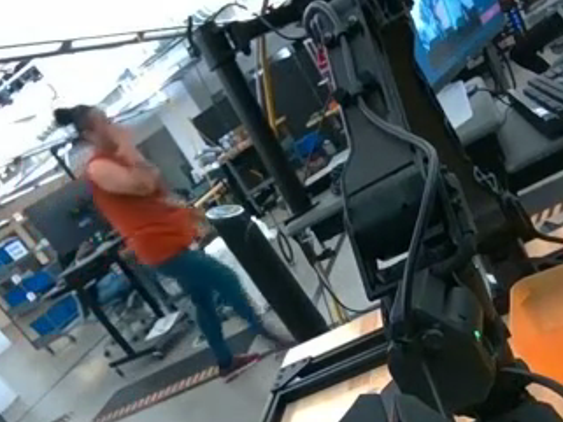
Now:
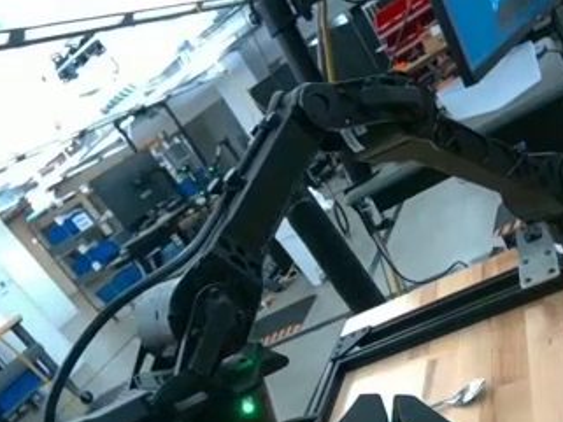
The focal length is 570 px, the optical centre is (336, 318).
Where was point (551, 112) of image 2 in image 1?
[484, 147]
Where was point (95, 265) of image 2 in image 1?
[30, 295]
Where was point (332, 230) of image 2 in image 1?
[275, 258]
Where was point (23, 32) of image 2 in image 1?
out of view
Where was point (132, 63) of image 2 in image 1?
[71, 90]
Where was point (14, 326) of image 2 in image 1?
out of view
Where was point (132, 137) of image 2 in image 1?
[70, 165]
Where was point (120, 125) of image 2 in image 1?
[57, 152]
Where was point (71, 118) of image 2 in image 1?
[4, 144]
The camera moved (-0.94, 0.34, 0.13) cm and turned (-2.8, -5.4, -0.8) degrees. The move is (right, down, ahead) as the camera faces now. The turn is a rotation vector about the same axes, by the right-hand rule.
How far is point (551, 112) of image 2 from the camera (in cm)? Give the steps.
Same point in image 1: (484, 147)
Lens distortion: small
With the camera's turn undone = (484, 147) rotated by (2.8, 5.4, 0.8) degrees = (549, 113)
Parallax in x = 549 - 551 = -2 px, too small to triangulate
Estimated depth ≈ 97.5 cm
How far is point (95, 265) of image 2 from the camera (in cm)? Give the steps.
Same point in image 1: (30, 295)
Lens distortion: small
With the camera's turn undone = (30, 295) rotated by (2.8, 5.4, 0.8) degrees = (96, 265)
Parallax in x = 96 - 95 = 1 px, too small to triangulate
Estimated depth ≈ 565.1 cm
